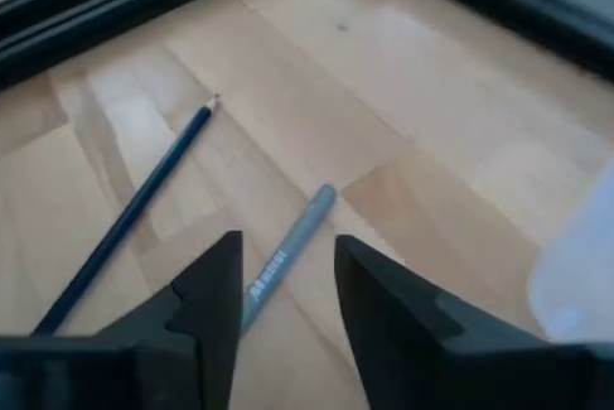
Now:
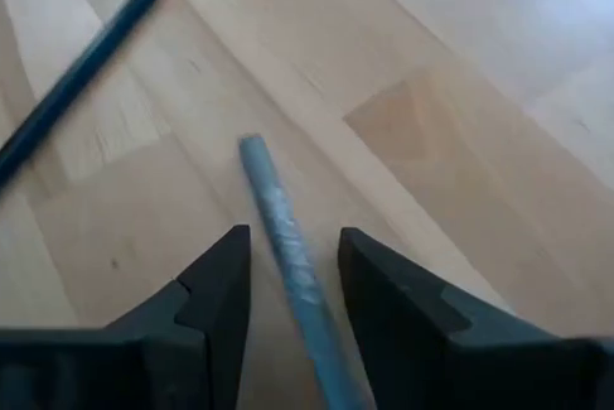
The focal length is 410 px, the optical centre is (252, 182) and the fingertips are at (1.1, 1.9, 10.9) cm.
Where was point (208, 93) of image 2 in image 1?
[248, 179]
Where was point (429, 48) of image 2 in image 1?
[396, 144]
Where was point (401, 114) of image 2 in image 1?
[378, 189]
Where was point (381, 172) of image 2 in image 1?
[367, 229]
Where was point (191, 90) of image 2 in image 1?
[236, 176]
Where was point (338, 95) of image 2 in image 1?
[336, 178]
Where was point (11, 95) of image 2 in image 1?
[118, 186]
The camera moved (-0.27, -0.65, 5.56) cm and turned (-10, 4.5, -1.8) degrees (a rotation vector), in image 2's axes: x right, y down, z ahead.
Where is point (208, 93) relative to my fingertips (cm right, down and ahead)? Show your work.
In image 1: (248, 179)
Lens distortion: small
Corrected for the turn = (248, 179) rotated by (10, -4.5, 1.8) degrees = (217, 106)
Parallax in y = 106 - 93 = 13 px
Pixels from centre = 106 - 182 = -76 px
Depth = (focal length * move down - pixels from centre * move ahead) / parallax = (410 * (-0.65) - (-76) * 5.56) / 13 = (-266.5 - (-422.56)) / 13 = 156.06 / 13 = 12.0 cm
Right of the camera = (x - centre x) * depth / focal length = (208 - 252) * 12.0 / 410 = -1.3 cm
Down from the camera = (y - centre y) * depth / focal length = (93 - 182) * 12.0 / 410 = -2.6 cm
Offset = (right, down, depth) - fingertips = (-1.3, -2.6, 12.0) - (1.1, 1.9, 10.9) = (-2.4, -4.5, 1.1) cm
Between the fingers? no
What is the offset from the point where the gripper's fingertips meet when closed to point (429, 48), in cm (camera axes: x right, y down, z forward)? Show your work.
In image 1: (396, 144)
Lens distortion: small
Corrected for the turn = (396, 144) rotated by (10, -4.5, 1.8) degrees = (367, 76)
Parallax in x = 367 - 429 = -62 px
Pixels from centre = 367 - 252 = 115 px
Depth = (focal length * move right - pixels from centre * move ahead) / parallax = (410 * (-0.27) - 115 * 5.56) / (-62) = (-110.7 - 639.4) / (-62) = -750.1 / (-62) = 12.1 cm
Right of the camera = (x - centre x) * depth / focal length = (429 - 252) * 12.1 / 410 = 5.2 cm
Down from the camera = (y - centre y) * depth / focal length = (48 - 182) * 12.1 / 410 = -4.0 cm
Offset = (right, down, depth) - fingertips = (5.2, -4.0, 12.1) - (1.1, 1.9, 10.9) = (4.1, -5.9, 1.2) cm
Between the fingers? no
